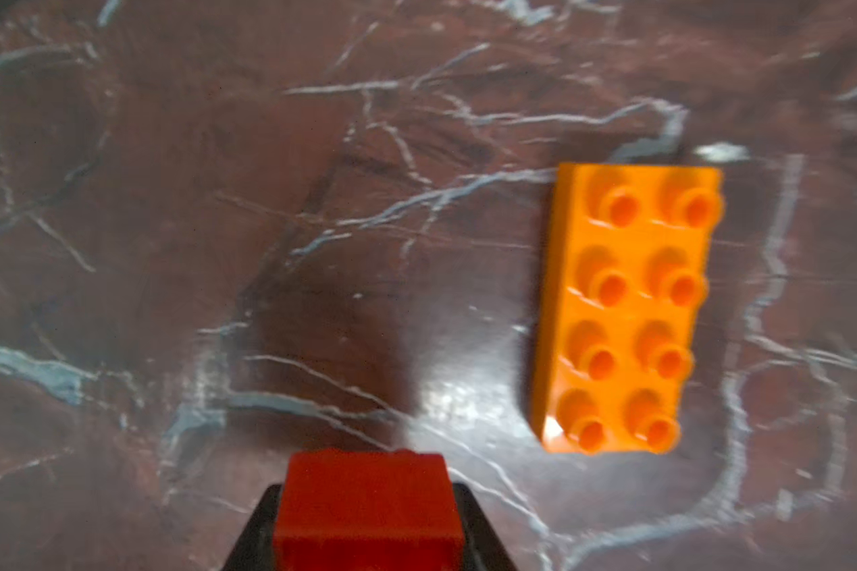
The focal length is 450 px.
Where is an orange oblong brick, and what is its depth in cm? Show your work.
Position in the image: (627, 306)
Edges: (605, 452), (642, 166)
Size in pixels = sqrt((642 - 605)^2 + (452 - 166)^2) = 288 px
Physical size ≈ 6.0 cm
Distance from the camera = focal length * physical size / size in pixels = 450 * 6.0 / 288 = 9.4 cm
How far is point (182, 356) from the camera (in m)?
0.107
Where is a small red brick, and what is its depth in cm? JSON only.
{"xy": [367, 542], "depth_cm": 7.2}
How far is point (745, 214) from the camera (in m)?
0.109
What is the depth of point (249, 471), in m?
0.115
